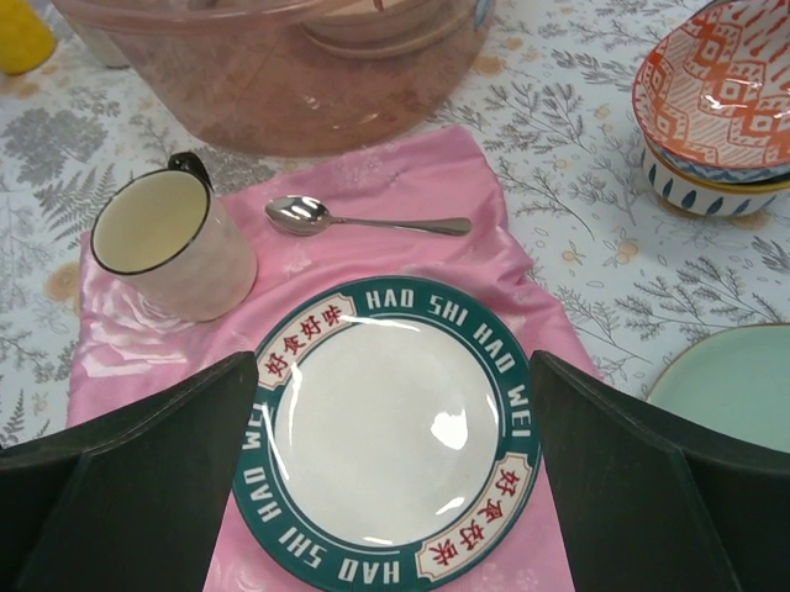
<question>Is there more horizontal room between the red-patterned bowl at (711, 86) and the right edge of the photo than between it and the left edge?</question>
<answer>no</answer>
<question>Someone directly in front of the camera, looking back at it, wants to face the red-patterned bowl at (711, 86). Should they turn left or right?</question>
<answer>left</answer>
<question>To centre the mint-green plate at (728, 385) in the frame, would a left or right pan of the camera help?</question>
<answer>right</answer>
